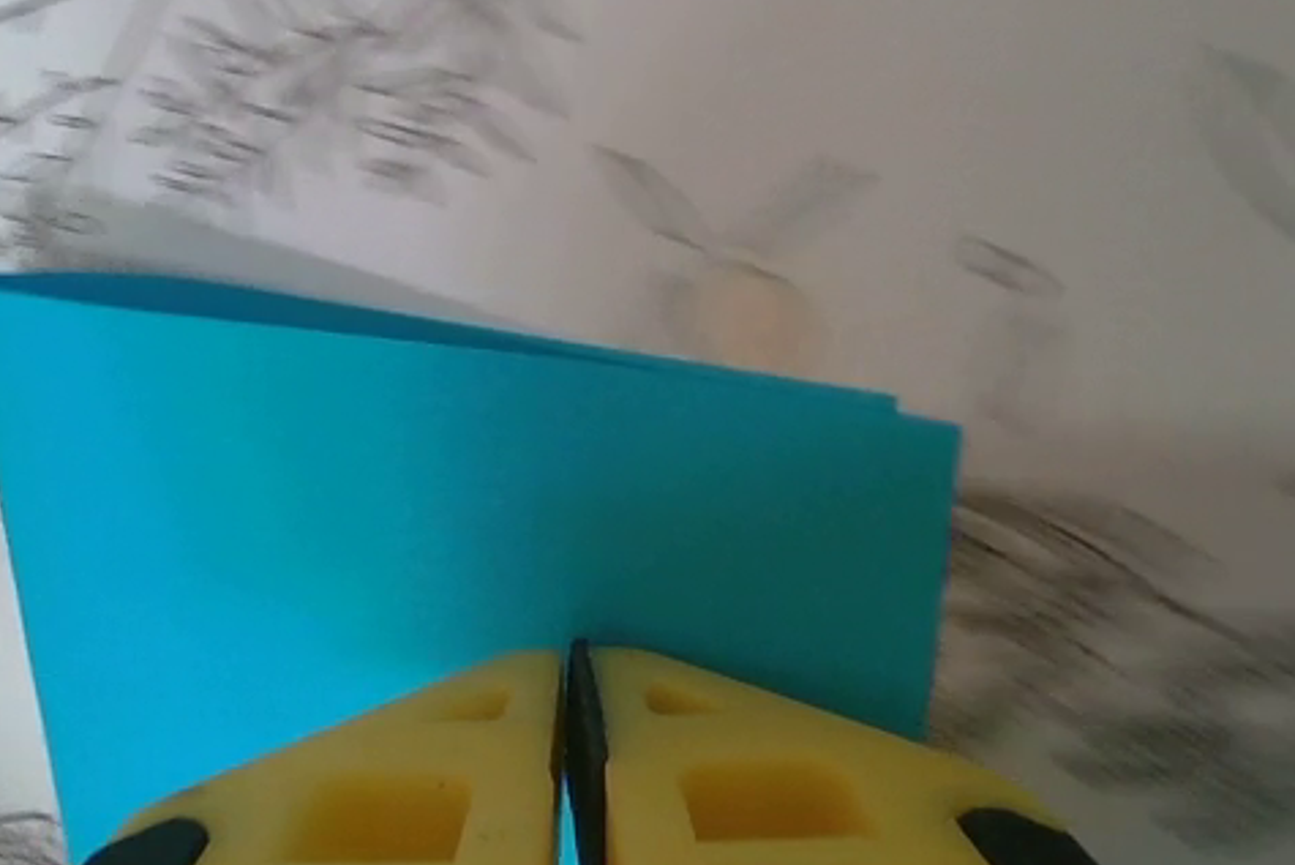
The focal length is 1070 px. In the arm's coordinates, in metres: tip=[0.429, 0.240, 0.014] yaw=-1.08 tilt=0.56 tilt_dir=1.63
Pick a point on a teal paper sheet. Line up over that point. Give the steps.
Teal paper sheet: at (282, 508)
Where the gripper would land: (584, 689)
Offset right in the image ~ -0.030 m
Offset up in the image ~ 0.014 m
Image right, in the arm's axes = (cos(yaw), sin(yaw)) = (cos(-1.08), sin(-1.08)) = (0.471, -0.882)
Image up, in the arm's axes = (-sin(yaw), cos(yaw)) = (0.882, 0.471)
Move = offset right * image right + offset up * image up = -0.030 * (0.471, -0.882) + 0.014 * (0.882, 0.471) = (-0.002, 0.033) m
Goal = tip + move = (0.429, 0.240) + (-0.002, 0.033) = (0.427, 0.273) m
Distance to move = sqrt((-0.002)**2 + 0.033**2) = 0.033 m
Lined up before the move (within 0.02 m)? 0.033 >= 0.02, so no
